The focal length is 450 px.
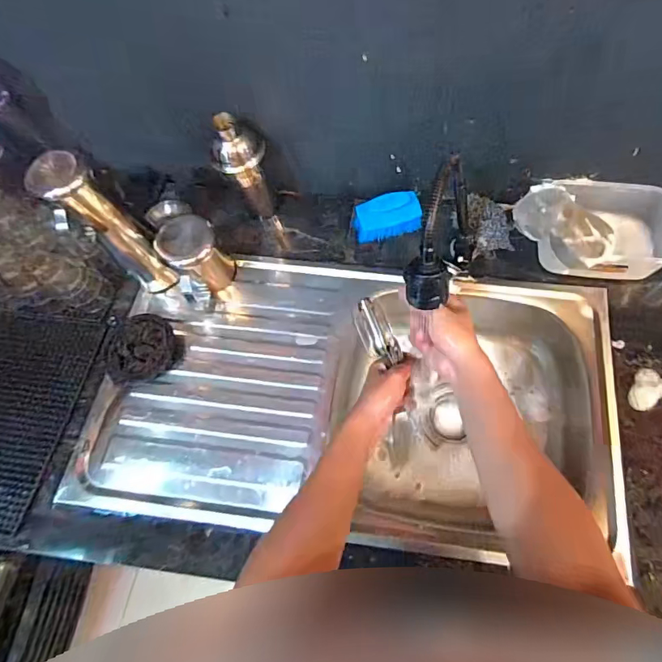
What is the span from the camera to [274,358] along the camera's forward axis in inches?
28.88

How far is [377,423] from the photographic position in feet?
1.773

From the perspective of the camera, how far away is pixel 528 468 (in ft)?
1.395

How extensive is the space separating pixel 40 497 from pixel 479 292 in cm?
68.7

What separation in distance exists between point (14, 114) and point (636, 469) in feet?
3.390

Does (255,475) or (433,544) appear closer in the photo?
(433,544)

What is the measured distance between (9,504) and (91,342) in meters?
0.232

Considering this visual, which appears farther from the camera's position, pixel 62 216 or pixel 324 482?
pixel 62 216

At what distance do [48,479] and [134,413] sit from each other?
5.19 inches

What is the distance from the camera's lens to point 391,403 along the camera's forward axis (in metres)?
0.554

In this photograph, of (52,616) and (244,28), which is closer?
(244,28)

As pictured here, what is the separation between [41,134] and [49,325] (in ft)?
0.983

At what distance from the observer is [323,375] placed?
2.292 feet

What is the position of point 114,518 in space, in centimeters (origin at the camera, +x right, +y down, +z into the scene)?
(-26.9, 23.4, 65.3)

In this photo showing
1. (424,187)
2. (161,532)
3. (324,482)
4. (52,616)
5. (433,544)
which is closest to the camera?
(324,482)

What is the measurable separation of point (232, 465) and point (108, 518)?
0.161 meters

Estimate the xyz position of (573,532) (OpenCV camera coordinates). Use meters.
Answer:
(0.214, 0.176, 0.390)

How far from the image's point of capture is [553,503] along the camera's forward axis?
1.329 ft

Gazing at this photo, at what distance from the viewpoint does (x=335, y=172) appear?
0.789 m

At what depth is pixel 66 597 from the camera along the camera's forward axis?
135.0 centimetres

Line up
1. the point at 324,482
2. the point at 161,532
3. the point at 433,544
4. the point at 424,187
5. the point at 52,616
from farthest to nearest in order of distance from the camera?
the point at 52,616 > the point at 424,187 > the point at 161,532 > the point at 433,544 > the point at 324,482

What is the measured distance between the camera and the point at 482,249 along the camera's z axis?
0.699 m

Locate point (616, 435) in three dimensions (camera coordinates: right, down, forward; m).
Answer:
(0.393, 0.143, 0.588)
